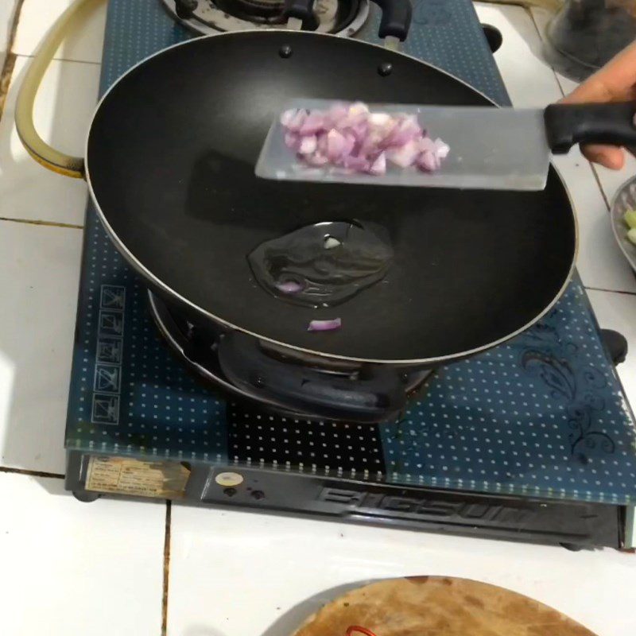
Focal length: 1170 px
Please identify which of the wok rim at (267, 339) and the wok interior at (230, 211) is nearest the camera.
wok rim
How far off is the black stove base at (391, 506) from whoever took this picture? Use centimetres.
77.5
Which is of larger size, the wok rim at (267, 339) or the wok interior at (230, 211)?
wok interior
